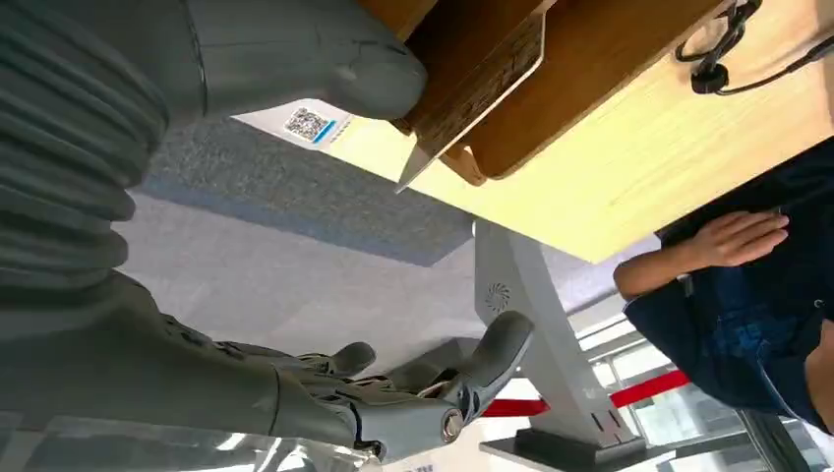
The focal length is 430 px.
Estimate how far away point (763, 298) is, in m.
0.664
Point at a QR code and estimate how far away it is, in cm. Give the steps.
Location: (308, 123)
Edge pixels: (291, 116), (322, 132)
Apparent size = √((322 − 291)² + (132 − 116)²) = 35 px
Physical size ≈ 2.0 cm
Depth = focal length × physical size / apparent size = 430 × 2.0 / 35 = 24.6 cm
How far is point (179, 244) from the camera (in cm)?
160.2
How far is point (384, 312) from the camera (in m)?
2.585
